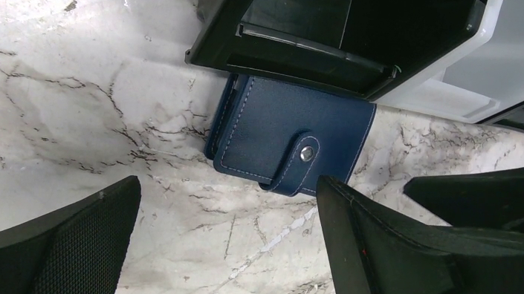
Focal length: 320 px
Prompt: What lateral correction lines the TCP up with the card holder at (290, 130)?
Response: right: 34 mm

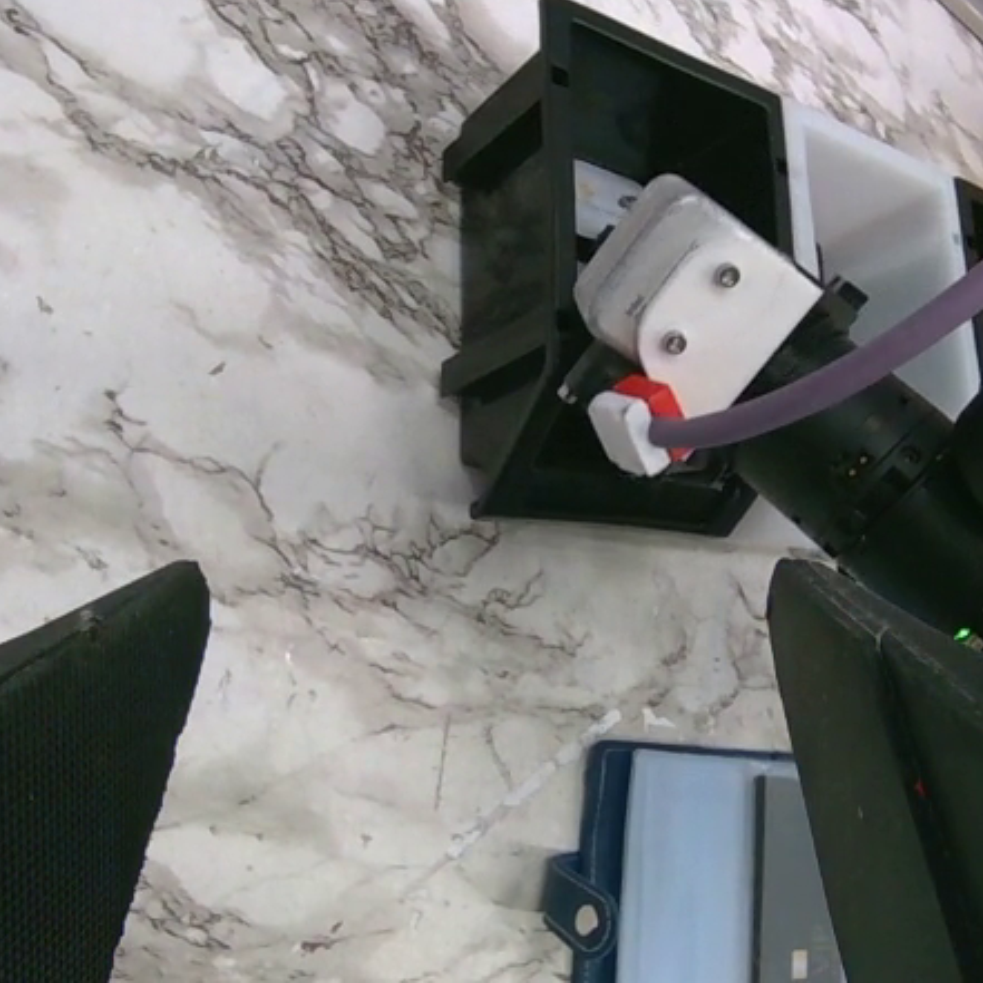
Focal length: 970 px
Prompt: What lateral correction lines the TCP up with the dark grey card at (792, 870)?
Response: right: 117 mm

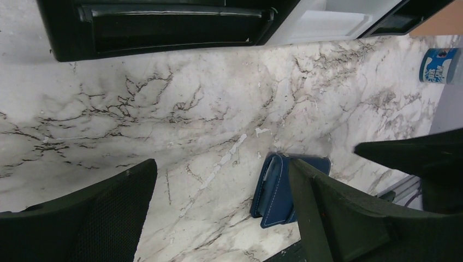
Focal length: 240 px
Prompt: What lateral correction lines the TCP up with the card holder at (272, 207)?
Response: right: 47 mm

